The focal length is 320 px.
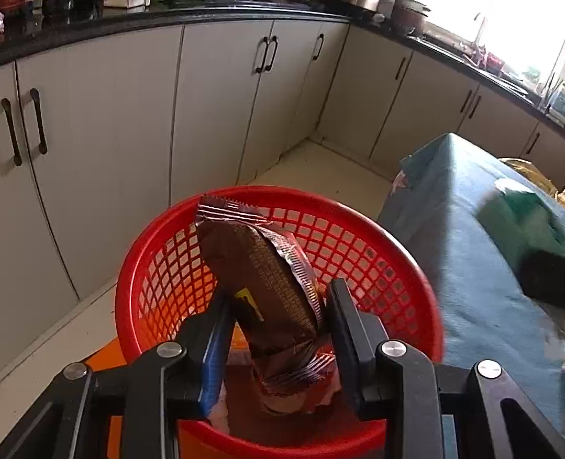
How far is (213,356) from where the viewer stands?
81 millimetres

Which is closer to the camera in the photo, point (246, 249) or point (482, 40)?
point (246, 249)

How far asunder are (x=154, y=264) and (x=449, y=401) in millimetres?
189

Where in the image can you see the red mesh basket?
(389,238)

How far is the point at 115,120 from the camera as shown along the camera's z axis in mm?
587

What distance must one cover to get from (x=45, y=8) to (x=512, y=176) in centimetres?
92.2

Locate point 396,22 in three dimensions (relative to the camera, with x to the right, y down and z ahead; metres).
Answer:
(0.674, -1.202, 1.514)

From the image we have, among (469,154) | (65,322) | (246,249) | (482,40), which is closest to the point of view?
(246,249)

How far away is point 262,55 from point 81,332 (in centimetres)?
101.5

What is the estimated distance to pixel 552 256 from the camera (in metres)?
0.085

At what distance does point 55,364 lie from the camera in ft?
2.197

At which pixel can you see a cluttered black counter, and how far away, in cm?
[86, 19], 39.0 cm

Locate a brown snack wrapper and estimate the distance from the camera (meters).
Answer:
(258,275), 0.100 meters

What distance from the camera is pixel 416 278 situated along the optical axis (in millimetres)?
223

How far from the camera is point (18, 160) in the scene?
409 millimetres

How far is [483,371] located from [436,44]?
2110 mm

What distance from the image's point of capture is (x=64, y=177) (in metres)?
0.539

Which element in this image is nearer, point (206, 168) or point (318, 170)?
point (206, 168)

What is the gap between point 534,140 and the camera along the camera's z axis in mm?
1196

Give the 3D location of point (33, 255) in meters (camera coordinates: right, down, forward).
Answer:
(-0.546, 0.070, 0.550)
